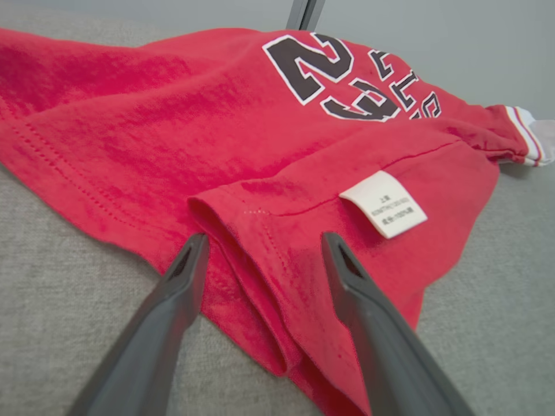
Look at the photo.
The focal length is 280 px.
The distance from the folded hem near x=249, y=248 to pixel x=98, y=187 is 7 cm.
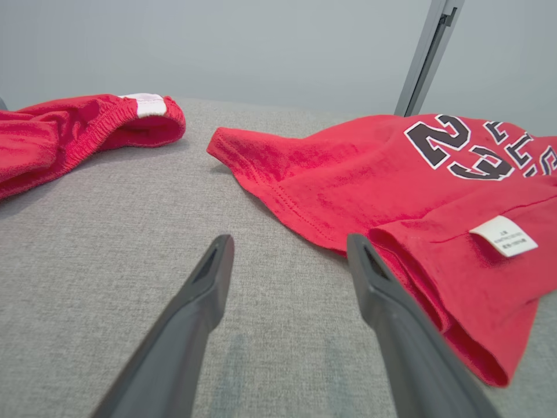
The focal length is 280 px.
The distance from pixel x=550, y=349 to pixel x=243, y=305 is 18 cm.
